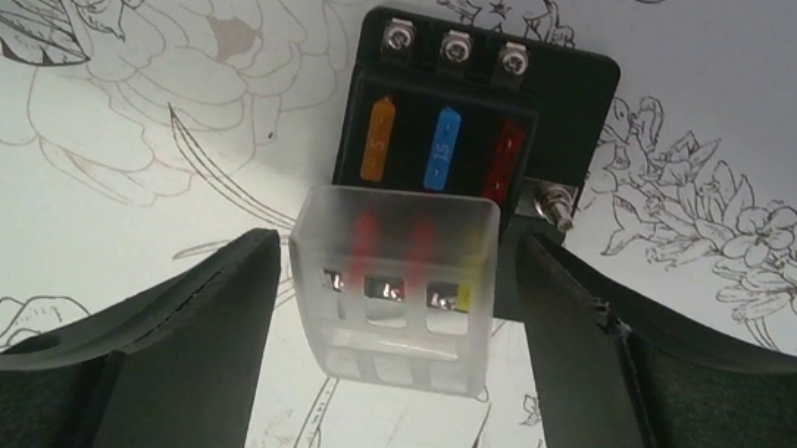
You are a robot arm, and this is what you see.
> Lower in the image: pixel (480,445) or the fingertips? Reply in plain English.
In the image, pixel (480,445) appears lower than the fingertips.
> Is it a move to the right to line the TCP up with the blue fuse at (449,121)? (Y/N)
Y
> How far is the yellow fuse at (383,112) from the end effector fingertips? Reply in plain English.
From the end effector fingertips to the yellow fuse at (383,112) it is 3.4 cm.
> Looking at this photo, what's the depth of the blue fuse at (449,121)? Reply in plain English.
Relative to the camera, the blue fuse at (449,121) sits at a depth of 14.0 cm.
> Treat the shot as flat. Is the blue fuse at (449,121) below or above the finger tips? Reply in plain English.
In the shot, the blue fuse at (449,121) is above the finger tips.
